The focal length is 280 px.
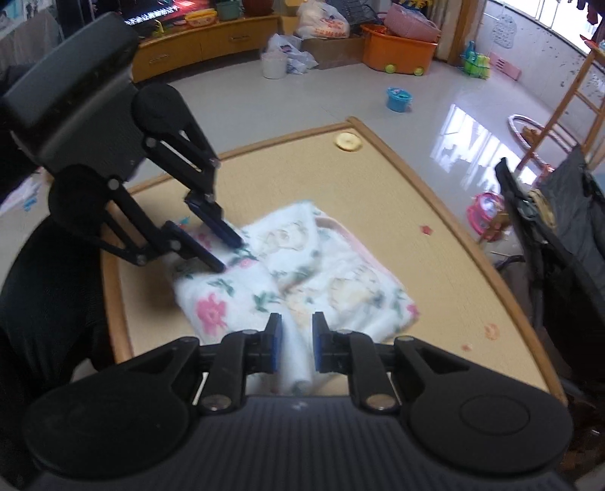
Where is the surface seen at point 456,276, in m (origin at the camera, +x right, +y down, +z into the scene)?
(0.170, 0.026, 0.266)

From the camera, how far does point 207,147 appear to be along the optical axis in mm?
194

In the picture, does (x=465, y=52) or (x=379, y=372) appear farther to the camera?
(x=465, y=52)

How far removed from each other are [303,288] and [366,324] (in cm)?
6.1

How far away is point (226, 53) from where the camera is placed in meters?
1.447

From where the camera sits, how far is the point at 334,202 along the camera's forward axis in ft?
1.024

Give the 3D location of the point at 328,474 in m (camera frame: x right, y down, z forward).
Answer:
(0.005, 0.037, 0.036)

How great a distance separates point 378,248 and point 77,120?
28.5cm

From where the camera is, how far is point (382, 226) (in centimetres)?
29.7

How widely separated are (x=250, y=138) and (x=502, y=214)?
98.2 cm

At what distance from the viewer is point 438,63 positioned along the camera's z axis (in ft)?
6.243

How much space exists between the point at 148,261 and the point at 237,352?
0.130m

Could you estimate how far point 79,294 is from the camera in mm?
295

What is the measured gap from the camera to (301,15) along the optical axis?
135.0 cm

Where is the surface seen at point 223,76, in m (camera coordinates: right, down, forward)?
(-0.468, -1.118, 1.479)

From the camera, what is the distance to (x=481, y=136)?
127.4cm

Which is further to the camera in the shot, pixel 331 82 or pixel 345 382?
pixel 331 82

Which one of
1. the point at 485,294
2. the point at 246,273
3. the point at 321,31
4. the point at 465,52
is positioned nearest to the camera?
the point at 246,273

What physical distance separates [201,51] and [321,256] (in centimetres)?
178.4

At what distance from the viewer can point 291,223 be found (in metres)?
0.265

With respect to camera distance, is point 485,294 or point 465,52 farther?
point 465,52

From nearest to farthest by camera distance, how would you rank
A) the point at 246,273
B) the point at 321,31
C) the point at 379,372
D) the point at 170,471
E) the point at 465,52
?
the point at 170,471
the point at 379,372
the point at 246,273
the point at 321,31
the point at 465,52

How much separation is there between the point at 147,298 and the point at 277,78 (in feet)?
5.350
